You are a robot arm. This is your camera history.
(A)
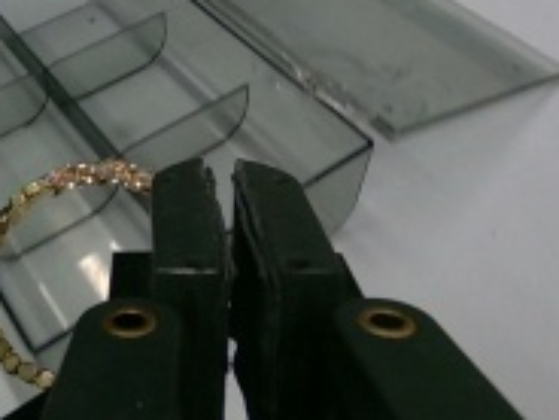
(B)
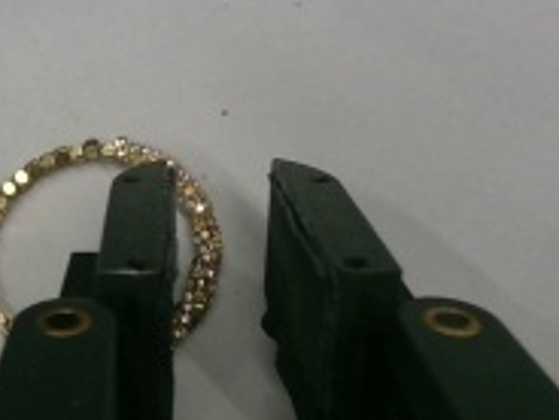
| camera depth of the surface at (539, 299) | 4.6 in |
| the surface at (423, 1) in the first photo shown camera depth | 13.1 in |
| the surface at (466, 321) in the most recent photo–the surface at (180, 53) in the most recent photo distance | 3.3 in |
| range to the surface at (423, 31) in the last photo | 5.5 in |
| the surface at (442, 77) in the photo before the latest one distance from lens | 11.8 in |
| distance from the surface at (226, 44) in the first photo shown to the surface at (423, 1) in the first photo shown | 5.0 in |
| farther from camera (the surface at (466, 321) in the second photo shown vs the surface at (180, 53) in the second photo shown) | The surface at (180, 53) in the second photo shown |
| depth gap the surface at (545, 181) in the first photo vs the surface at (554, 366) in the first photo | 1.8 in |
